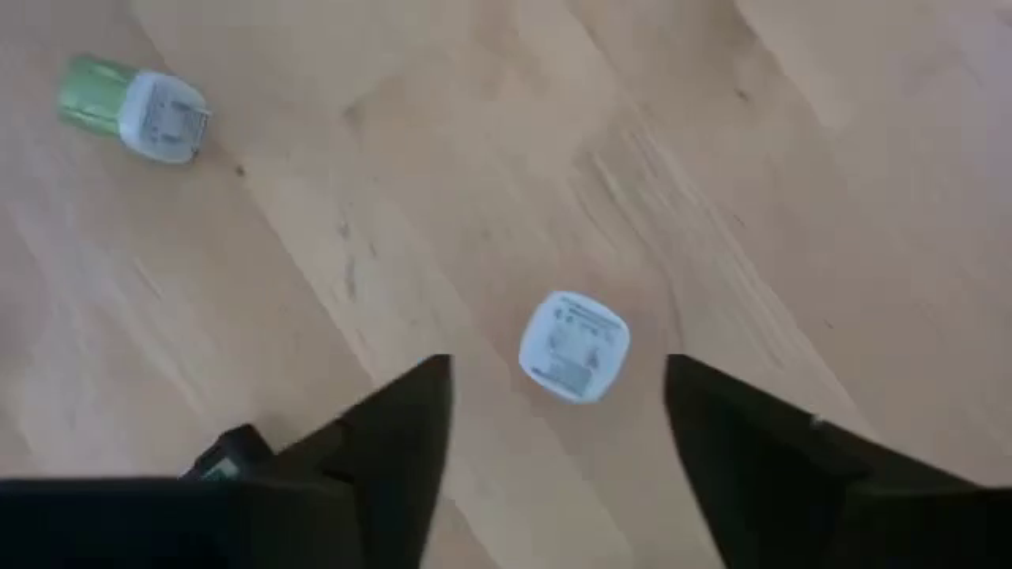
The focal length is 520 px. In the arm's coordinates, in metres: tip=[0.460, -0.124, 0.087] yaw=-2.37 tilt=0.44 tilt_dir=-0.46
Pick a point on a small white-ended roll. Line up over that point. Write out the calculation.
Small white-ended roll: at (574, 346)
Going straight down, the gripper lands at: (567, 362)
Gap right in the picture ~ 0.002 m
Gap up in the picture ~ 0.005 m
Picture right, in the arm's axes = (cos(yaw), sin(yaw)) = (cos(-2.37), sin(-2.37)) = (-0.717, -0.697)
Picture up, in the arm's axes = (-sin(yaw), cos(yaw)) = (0.697, -0.717)
Move = gap right * picture right + gap up * picture up = 0.002 * (-0.717, -0.697) + 0.005 * (0.697, -0.717) = (0.002, -0.005) m
Target = tip + move = (0.460, -0.124) + (0.002, -0.005) = (0.462, -0.129) m
Length of the move = sqrt(0.002**2 + (-0.005)**2) = 0.005 m
Lined up before moving (within 0.02 m)? 0.005 < 0.02, so yes
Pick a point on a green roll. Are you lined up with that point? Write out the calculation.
Green roll: at (95, 94)
Going straight down, the gripper lands at: (567, 362)
Gap right in the picture ~ -0.148 m
Gap up in the picture ~ 0.084 m
Picture right, in the arm's axes = (cos(yaw), sin(yaw)) = (cos(-2.37), sin(-2.37)) = (-0.717, -0.697)
Picture up, in the arm's axes = (-sin(yaw), cos(yaw)) = (0.697, -0.717)
Move = gap right * picture right + gap up * picture up = -0.148 * (-0.717, -0.697) + 0.084 * (0.697, -0.717) = (0.165, 0.043) m
Target = tip + move = (0.460, -0.124) + (0.165, 0.043) = (0.625, -0.081) m
Length of the move = sqrt(0.165**2 + 0.043**2) = 0.171 m
Lined up (within 0.02 m)? 0.171 >= 0.02, so no
